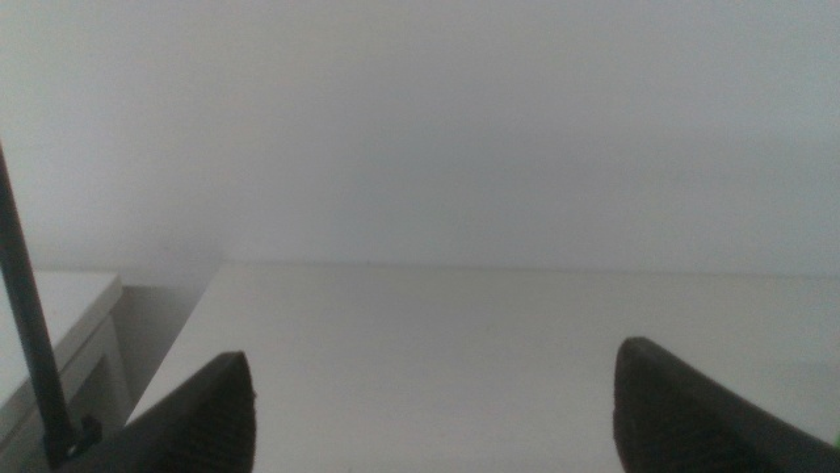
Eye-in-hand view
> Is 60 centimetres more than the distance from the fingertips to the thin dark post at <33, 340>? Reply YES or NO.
YES
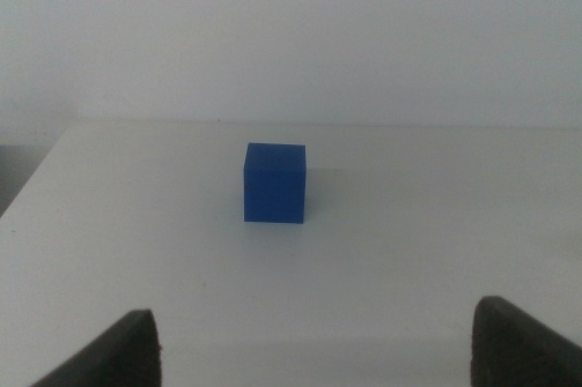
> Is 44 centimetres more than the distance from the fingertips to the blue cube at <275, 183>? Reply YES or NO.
YES
